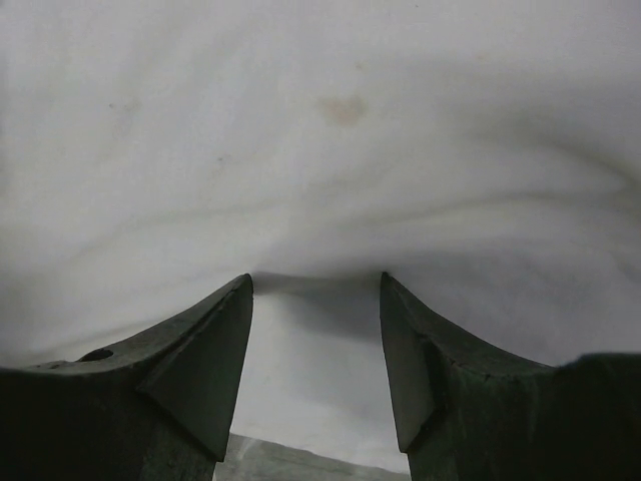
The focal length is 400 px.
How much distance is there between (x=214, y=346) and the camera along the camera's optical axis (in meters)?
0.10

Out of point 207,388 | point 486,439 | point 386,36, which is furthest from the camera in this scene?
point 386,36

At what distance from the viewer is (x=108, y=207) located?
17.5 cm

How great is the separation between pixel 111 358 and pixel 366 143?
0.327 feet

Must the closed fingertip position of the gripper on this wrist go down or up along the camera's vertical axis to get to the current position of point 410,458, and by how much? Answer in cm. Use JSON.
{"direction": "down", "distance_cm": 3.4}

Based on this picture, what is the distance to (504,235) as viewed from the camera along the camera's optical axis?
0.13m

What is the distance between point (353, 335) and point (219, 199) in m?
0.08

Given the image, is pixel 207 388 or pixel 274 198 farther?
pixel 274 198

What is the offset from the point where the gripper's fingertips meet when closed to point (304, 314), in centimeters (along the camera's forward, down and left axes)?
(1.4, 1.3, 0.5)

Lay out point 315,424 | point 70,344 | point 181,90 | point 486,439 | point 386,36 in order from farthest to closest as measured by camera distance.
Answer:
point 70,344, point 315,424, point 181,90, point 386,36, point 486,439

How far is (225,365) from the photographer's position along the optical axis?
112 mm

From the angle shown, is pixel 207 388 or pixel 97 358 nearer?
pixel 97 358

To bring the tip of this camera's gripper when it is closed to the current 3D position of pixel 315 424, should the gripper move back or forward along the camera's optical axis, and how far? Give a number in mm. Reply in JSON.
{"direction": "forward", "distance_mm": 30}

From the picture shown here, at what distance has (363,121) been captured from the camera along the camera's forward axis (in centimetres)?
13.5

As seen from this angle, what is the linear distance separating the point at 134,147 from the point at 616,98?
0.17 meters

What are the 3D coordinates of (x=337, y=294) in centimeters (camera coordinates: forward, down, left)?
(15.7, 2.2, -0.3)

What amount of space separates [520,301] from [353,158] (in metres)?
0.08

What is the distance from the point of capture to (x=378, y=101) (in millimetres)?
131

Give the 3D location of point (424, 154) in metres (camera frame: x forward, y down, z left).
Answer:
(0.133, -0.028, -0.032)

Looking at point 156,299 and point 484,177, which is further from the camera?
point 156,299

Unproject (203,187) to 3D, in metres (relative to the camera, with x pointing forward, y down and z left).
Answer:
(0.159, -0.020, 0.051)

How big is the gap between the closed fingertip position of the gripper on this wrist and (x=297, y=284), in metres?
0.01

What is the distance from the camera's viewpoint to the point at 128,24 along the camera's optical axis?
14.7cm

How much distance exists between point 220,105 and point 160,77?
0.089 ft

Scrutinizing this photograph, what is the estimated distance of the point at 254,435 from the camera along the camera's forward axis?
19.2 cm

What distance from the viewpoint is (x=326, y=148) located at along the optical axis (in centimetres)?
14.1
